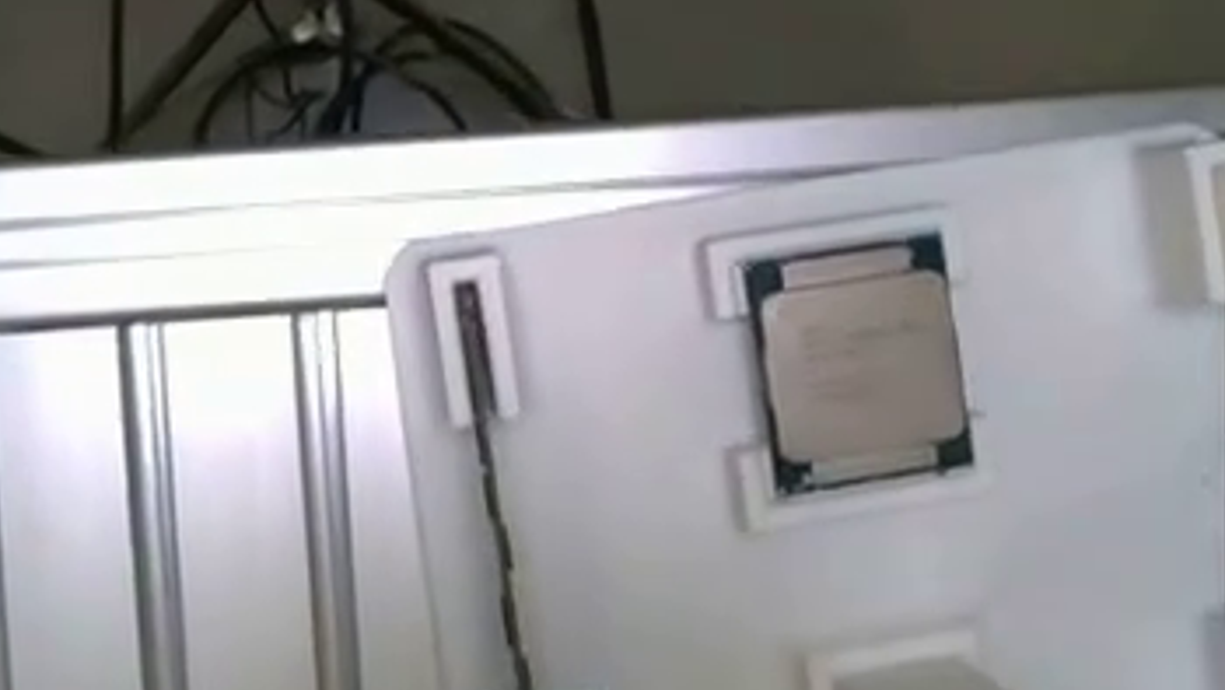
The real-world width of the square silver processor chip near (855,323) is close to 4.3 centimetres.
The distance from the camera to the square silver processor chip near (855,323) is 29.8 centimetres.
